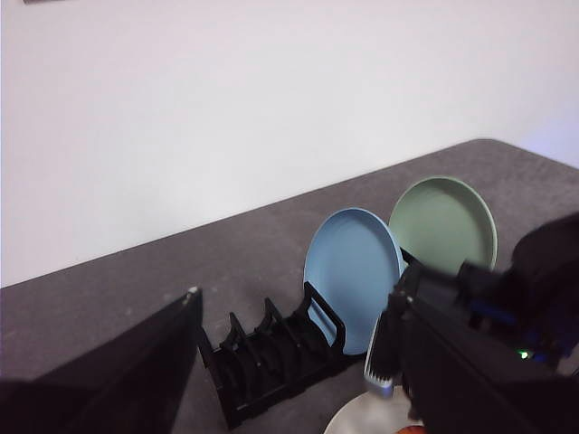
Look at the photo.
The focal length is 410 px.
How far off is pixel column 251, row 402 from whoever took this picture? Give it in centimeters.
51.1 centimeters
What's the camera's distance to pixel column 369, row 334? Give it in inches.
21.4 inches
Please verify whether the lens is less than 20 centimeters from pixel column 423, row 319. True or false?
true
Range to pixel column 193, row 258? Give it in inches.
32.1 inches
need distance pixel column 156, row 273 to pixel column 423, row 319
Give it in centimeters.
74.6 centimeters
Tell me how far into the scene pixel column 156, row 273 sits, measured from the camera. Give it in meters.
0.784 meters
